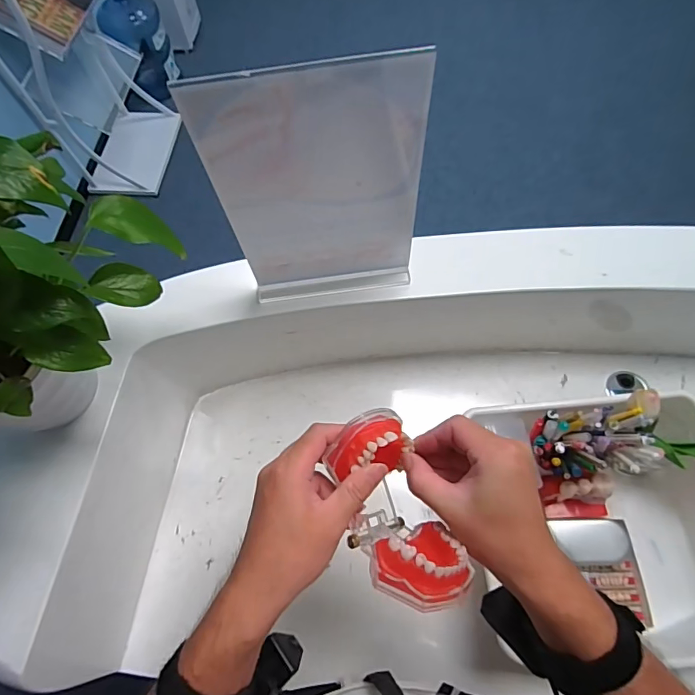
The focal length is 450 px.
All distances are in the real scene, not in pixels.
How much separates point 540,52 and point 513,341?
196.8 centimetres

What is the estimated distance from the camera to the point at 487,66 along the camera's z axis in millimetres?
2038

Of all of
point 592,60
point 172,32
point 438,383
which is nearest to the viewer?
point 438,383

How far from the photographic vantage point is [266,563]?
30.2 centimetres

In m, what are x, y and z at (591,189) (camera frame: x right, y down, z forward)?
(1.025, -0.663, 1.871)

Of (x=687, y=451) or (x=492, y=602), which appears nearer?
(x=492, y=602)

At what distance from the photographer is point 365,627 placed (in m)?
0.619

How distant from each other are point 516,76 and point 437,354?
1835 millimetres

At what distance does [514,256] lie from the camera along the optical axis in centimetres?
64.3

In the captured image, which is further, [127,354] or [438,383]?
[438,383]

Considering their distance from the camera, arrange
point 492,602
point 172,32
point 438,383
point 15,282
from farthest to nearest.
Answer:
point 172,32
point 438,383
point 492,602
point 15,282

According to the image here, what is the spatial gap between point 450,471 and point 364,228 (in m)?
0.300

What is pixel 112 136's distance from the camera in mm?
2059

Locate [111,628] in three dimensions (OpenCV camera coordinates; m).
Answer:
(-0.311, 0.370, 0.587)

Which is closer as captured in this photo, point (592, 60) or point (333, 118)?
point (333, 118)

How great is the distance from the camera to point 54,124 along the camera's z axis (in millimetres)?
1663

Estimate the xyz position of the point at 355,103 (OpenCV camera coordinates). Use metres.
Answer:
(0.007, -0.202, 0.369)

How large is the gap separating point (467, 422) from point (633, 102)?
2280 millimetres

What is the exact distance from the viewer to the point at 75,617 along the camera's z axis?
20.45 inches

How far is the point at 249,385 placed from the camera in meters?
0.772

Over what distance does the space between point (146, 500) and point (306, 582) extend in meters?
0.443

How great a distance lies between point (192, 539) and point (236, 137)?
1.862 feet

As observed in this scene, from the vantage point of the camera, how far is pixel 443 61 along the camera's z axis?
6.877ft
